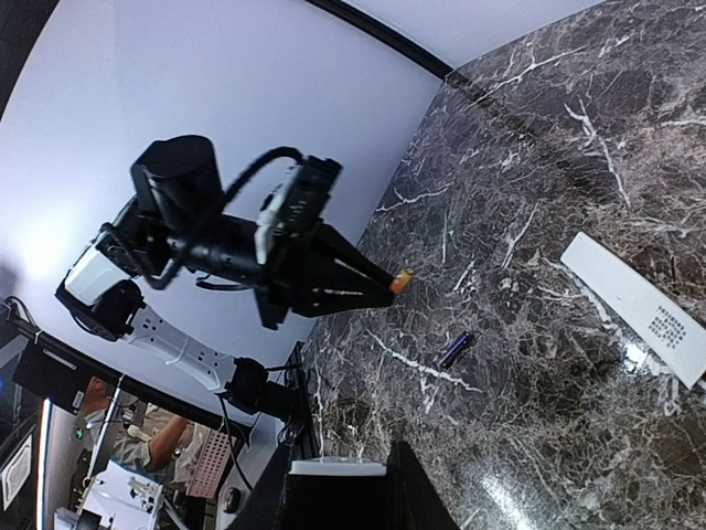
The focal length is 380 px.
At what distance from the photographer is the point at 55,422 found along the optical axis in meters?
4.107

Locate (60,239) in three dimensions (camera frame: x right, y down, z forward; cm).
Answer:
(-66.3, -6.3, 71.6)

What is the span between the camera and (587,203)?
0.259m

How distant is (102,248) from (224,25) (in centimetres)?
62.0

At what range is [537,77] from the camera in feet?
1.292

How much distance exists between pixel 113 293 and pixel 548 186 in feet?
1.873

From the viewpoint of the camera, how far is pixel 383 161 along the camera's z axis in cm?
80.7

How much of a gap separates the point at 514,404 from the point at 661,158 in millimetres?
213

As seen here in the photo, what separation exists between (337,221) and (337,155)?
0.143 meters

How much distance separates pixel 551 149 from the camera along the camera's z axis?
32.8cm

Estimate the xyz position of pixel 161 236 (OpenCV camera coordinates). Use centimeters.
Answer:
(-16.0, -2.6, 30.9)

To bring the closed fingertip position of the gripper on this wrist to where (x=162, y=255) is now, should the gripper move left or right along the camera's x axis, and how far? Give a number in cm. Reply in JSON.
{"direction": "left", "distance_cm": 16.3}

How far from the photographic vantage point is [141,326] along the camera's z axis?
51.4 cm

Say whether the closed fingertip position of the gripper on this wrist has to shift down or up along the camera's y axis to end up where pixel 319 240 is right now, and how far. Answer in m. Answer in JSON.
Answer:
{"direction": "up", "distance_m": 0.072}

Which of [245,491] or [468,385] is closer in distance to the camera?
[468,385]

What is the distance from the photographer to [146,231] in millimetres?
307

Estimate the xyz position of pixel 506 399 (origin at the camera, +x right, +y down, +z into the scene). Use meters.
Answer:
(0.125, 0.101, 0.256)

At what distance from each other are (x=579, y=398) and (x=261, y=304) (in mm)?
239

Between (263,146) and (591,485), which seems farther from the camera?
(263,146)

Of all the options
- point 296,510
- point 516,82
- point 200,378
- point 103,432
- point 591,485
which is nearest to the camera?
point 296,510

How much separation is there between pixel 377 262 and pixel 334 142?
0.303 m

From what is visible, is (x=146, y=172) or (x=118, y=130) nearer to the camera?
(x=146, y=172)

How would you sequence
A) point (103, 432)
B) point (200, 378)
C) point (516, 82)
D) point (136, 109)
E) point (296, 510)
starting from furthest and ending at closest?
point (103, 432) > point (136, 109) > point (200, 378) > point (516, 82) > point (296, 510)

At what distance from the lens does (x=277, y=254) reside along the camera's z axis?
0.912 ft

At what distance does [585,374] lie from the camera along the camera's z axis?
0.203 metres

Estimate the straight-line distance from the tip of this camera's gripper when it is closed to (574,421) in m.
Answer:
0.183

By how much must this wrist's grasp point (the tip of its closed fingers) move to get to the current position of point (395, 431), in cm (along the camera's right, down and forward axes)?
(5.5, 12.1, 27.4)
